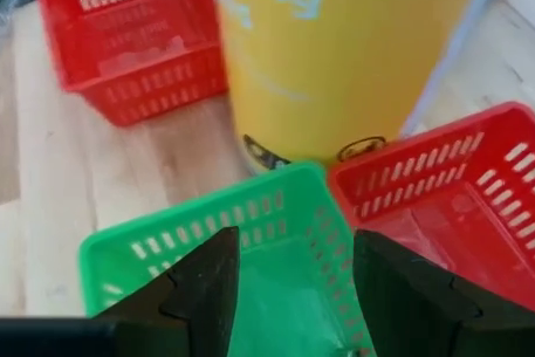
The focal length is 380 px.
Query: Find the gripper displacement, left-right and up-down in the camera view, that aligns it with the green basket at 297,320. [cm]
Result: 0.9 centimetres right; 8.3 centimetres down
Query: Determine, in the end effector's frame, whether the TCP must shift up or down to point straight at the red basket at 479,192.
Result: down
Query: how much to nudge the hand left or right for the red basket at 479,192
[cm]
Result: 12.0 centimetres right
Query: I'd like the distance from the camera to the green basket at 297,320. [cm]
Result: approximately 19.5 centimetres
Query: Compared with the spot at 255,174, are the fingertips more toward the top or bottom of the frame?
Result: bottom
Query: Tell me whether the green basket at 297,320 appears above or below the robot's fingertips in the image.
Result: below
